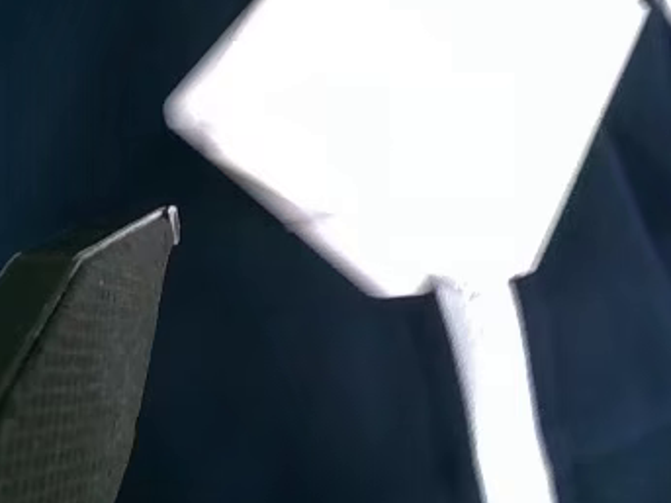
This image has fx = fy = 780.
* **depth of point x=102, y=14 (m):** 0.19
* **point x=96, y=145 depth (m):** 0.17
* **measured depth of point x=490, y=312 (m):** 0.18
* **point x=110, y=51 z-depth (m):** 0.18
* **depth to point x=61, y=271 (m):** 0.07
